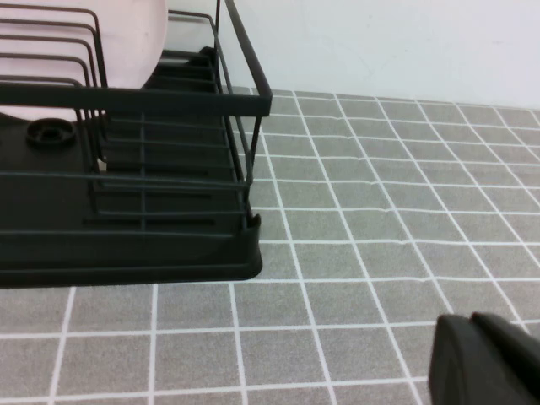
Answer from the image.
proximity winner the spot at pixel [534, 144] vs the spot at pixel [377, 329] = spot at pixel [377, 329]
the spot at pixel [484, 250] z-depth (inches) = 17.8
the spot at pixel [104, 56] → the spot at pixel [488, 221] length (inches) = 15.3
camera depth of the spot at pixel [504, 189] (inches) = 21.1
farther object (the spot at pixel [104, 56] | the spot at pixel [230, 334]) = spot at pixel [104, 56]
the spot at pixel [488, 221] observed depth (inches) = 19.2
